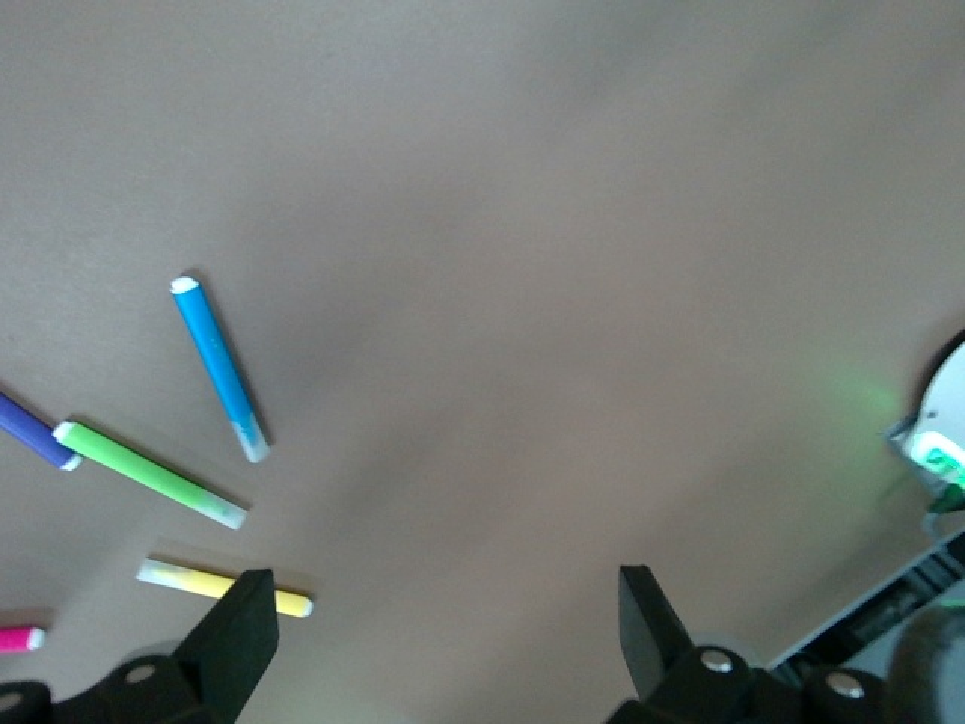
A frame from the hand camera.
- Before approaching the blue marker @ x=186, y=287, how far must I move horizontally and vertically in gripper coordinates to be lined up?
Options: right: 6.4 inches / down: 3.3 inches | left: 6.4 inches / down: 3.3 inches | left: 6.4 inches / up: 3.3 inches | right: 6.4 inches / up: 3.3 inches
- left: 6.4 inches / up: 3.3 inches
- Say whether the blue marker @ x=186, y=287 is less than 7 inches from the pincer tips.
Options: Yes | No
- No
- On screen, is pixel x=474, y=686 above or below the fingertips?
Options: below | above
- below
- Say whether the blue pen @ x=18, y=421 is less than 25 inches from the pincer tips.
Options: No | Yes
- Yes
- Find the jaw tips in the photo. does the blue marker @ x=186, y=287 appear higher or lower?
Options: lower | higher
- higher
